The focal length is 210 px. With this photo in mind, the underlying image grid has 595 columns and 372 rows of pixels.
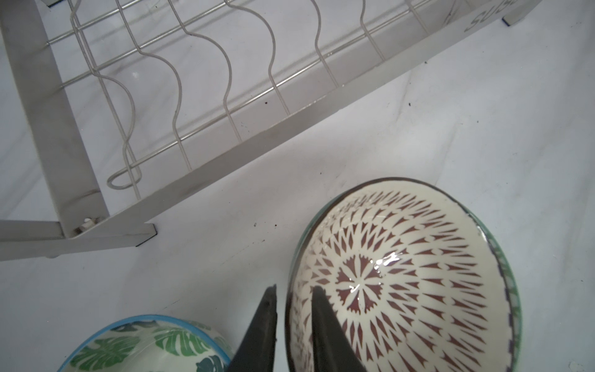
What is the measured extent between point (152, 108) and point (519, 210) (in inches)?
12.58

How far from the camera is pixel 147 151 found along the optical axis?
185 millimetres

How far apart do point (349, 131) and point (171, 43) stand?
0.18m

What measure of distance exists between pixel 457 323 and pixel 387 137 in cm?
12.7

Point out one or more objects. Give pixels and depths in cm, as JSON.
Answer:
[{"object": "lattice bowl", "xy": [402, 279], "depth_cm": 13.1}, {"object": "leaf-print bowl", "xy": [144, 347], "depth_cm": 14.5}]

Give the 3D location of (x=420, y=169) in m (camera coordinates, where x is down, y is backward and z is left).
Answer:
(-0.009, -0.175, -0.106)

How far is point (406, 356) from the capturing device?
0.12 m

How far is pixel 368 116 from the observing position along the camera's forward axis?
18.4cm

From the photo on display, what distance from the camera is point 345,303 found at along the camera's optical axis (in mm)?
132

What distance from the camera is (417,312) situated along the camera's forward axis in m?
0.12

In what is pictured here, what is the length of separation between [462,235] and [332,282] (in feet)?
0.25

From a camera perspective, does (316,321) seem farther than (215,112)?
No

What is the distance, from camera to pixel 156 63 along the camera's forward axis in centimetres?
19.3

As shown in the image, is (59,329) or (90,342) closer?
(90,342)

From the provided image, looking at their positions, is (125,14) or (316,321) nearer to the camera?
(316,321)

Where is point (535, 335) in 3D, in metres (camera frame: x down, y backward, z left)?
(0.106, -0.152, -0.176)

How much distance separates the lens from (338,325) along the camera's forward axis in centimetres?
7.1

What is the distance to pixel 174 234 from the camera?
0.578ft
